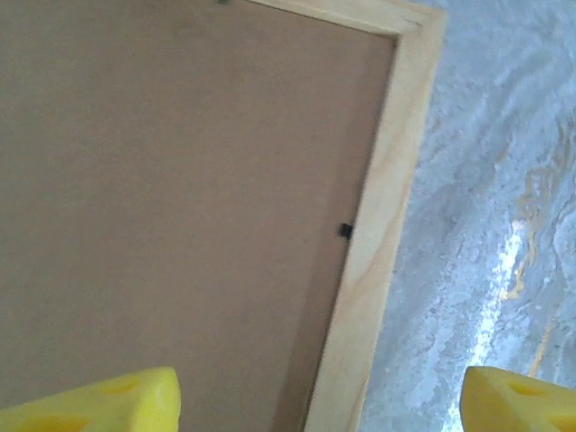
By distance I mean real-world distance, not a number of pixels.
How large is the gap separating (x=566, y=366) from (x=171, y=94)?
0.171 meters

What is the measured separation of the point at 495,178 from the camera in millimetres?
160

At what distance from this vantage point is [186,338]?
14.4 cm

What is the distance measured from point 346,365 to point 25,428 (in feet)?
0.281

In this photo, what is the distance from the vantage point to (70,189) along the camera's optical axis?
0.514 ft

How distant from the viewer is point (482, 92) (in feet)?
0.553

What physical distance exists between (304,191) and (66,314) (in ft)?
0.292

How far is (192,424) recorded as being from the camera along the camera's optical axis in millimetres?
138

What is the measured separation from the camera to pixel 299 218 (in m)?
0.155

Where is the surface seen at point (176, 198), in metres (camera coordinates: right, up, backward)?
(-0.039, 0.006, -0.156)

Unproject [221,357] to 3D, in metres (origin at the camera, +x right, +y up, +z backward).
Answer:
(-0.022, -0.046, -0.143)

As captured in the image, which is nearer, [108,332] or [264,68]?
[108,332]

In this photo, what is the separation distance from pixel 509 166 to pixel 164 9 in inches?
5.77

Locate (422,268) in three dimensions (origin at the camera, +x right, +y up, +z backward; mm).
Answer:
(47, -18, -151)

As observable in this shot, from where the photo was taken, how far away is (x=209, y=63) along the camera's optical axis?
17.0cm

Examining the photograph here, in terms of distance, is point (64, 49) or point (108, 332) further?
point (64, 49)

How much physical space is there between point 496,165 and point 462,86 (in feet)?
0.113

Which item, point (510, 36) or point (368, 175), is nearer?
point (368, 175)

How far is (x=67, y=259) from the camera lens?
150 mm

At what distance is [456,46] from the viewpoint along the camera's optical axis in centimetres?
17.4

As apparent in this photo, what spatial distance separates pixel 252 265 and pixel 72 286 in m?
0.060
